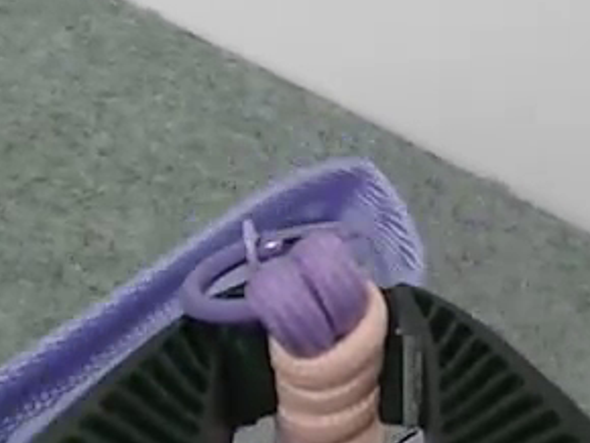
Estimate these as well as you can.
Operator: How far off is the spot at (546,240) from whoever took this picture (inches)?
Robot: 19.2 in
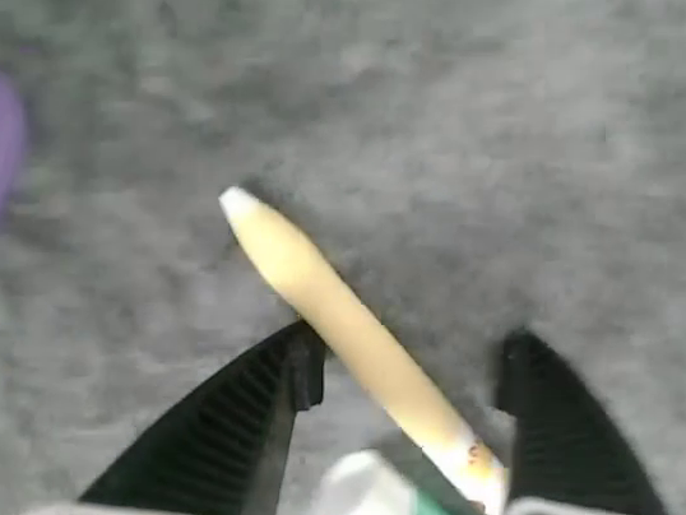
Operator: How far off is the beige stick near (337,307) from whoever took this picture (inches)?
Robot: 4.3 in
